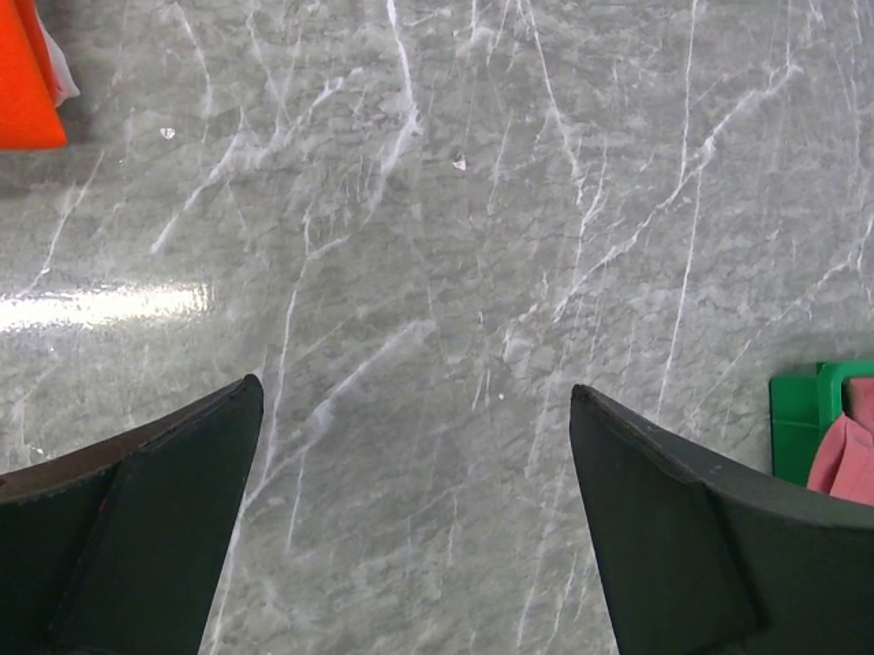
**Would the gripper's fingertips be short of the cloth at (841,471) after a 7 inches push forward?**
Nope.

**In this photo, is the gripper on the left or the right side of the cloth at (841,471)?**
Left.

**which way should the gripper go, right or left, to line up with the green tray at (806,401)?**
Right.

